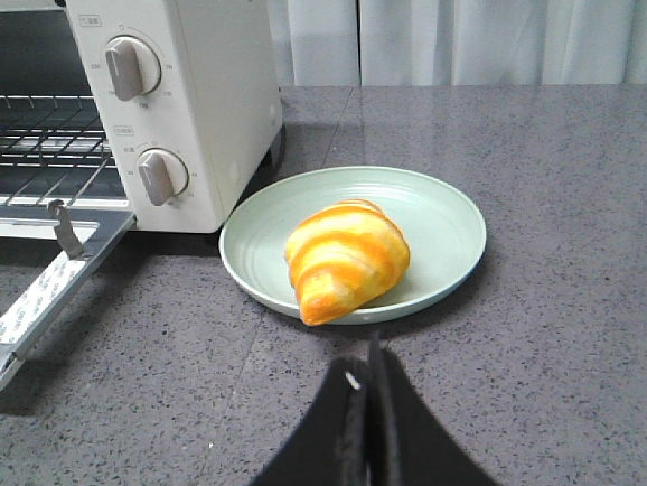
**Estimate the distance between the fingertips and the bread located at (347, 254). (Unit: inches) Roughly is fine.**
8 inches

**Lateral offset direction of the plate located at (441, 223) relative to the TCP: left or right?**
Right

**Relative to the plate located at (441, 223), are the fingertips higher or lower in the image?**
Lower

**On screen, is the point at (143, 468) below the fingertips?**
Yes

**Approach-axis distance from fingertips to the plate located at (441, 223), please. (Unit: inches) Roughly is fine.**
13 inches

